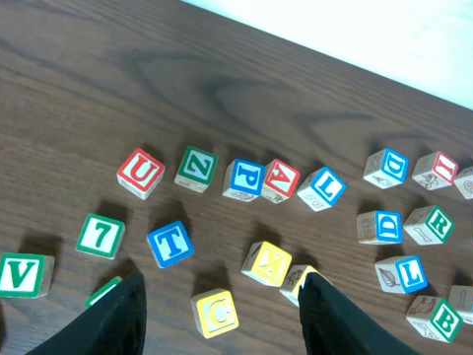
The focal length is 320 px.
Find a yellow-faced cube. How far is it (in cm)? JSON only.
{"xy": [268, 260], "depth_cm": 27.8}
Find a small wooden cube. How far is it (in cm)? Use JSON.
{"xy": [213, 304], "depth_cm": 25.8}
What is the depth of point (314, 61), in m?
0.392
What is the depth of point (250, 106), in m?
0.352
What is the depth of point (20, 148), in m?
0.282
